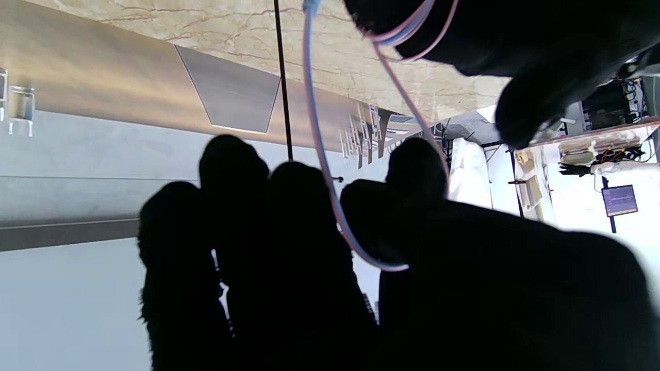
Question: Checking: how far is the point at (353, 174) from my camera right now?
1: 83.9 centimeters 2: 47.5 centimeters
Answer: 1

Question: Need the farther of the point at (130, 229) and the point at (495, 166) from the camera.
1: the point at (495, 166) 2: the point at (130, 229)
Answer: 1

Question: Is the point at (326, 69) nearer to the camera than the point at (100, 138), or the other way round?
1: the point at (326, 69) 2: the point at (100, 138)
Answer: 2

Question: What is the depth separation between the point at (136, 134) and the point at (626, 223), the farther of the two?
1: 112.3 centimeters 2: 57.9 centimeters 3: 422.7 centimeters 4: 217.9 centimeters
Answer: 4

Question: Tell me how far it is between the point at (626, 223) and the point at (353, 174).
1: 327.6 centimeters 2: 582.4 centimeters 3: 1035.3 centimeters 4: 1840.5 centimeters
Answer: 1

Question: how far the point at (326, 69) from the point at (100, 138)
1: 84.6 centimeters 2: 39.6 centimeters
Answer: 2

